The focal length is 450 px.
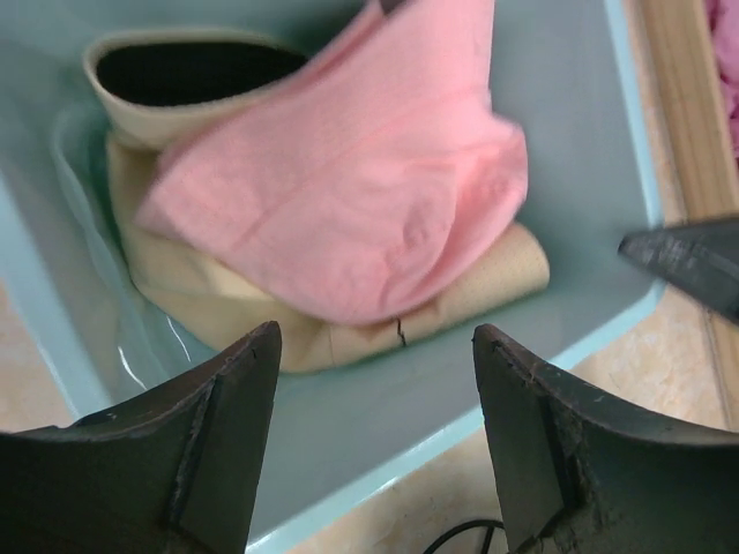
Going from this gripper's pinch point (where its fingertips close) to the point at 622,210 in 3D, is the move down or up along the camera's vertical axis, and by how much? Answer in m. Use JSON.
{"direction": "up", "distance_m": 0.059}

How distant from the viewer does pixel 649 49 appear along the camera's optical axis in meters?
0.459

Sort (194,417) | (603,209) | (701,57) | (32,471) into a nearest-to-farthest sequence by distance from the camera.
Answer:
(32,471) < (194,417) < (603,209) < (701,57)

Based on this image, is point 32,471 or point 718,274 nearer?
point 32,471

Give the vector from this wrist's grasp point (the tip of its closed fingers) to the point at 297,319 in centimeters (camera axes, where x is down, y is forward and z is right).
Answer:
(0.7, 13.5, -5.0)

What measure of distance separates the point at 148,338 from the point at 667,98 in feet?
1.740

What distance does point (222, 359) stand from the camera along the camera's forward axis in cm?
11.2

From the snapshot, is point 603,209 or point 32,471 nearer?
point 32,471

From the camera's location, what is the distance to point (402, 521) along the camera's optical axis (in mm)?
354

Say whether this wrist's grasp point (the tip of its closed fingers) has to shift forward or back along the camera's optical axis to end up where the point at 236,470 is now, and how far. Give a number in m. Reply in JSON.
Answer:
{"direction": "back", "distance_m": 0.045}

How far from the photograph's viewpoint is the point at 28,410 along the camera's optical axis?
25.2 centimetres

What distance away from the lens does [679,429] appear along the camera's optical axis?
67 mm

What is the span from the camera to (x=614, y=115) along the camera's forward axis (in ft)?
0.835

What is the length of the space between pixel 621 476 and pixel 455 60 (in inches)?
8.62

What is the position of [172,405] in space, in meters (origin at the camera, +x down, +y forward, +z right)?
(0.024, 0.082, -0.037)

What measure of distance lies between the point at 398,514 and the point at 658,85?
0.488 m

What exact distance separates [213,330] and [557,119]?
252mm

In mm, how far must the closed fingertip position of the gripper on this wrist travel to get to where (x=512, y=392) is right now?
53

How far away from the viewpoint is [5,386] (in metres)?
0.248

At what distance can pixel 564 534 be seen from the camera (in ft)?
0.260

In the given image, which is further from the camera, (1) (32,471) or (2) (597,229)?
(2) (597,229)

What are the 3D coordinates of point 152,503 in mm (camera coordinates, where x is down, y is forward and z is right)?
(34, 67, -33)

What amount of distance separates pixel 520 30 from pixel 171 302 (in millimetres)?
270

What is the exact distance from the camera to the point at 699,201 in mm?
474

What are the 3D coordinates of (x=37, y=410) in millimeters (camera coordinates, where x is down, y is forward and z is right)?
(76, 254, -193)

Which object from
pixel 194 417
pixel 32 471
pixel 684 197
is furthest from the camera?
pixel 684 197

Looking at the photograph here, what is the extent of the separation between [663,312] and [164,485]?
1.756 ft
